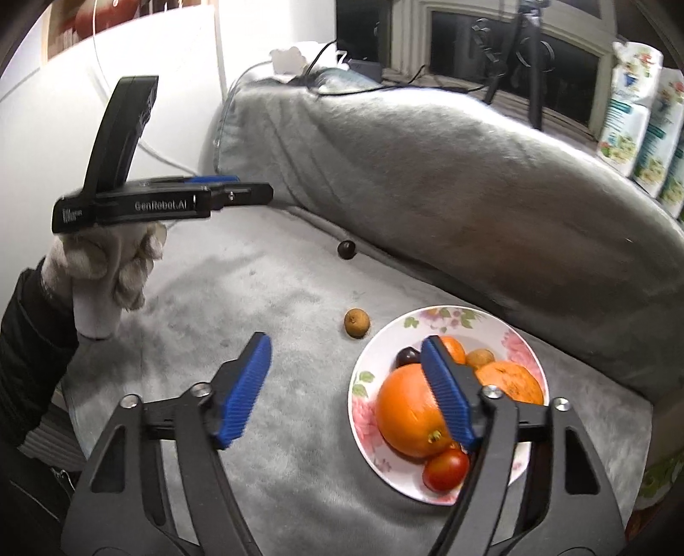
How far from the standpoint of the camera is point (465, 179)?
200 millimetres

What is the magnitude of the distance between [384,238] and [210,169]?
1.177ft

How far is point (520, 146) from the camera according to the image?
16.1cm

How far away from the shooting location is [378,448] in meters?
0.158

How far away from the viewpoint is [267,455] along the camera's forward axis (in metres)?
0.169

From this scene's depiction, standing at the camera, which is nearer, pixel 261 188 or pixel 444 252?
pixel 261 188

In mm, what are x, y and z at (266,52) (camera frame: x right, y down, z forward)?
(-150, -425, 369)

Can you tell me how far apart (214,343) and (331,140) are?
25.6cm

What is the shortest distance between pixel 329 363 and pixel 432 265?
15.6cm

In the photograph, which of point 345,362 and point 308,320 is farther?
point 308,320

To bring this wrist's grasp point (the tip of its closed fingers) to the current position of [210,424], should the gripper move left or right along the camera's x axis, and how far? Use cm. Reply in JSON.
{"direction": "left", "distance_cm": 3.9}

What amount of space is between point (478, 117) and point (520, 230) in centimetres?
10.5

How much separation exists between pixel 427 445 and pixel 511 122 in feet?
0.849

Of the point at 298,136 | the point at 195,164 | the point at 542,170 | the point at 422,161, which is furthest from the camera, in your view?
the point at 195,164

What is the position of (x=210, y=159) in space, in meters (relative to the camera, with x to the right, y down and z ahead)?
(-0.250, -0.208, 0.421)

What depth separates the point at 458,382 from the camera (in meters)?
0.075

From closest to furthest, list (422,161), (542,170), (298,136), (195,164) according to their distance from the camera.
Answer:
(542,170) < (422,161) < (298,136) < (195,164)

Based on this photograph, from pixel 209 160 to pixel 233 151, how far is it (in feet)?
0.257

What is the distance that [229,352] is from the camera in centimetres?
24.1

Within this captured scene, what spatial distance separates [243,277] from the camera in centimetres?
31.4

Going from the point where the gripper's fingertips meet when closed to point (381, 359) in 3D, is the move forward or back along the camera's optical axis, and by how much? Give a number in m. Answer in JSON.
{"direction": "forward", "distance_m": 0.085}

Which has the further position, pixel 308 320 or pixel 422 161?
pixel 308 320

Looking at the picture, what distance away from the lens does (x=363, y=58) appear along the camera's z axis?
0.676 m

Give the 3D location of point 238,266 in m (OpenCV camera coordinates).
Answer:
(-0.139, -0.005, 0.329)

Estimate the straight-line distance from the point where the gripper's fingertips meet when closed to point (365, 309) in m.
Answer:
0.151

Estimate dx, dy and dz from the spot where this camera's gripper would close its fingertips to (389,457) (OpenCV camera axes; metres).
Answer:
(0.032, 0.099, 0.024)

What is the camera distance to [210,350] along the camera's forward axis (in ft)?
0.791
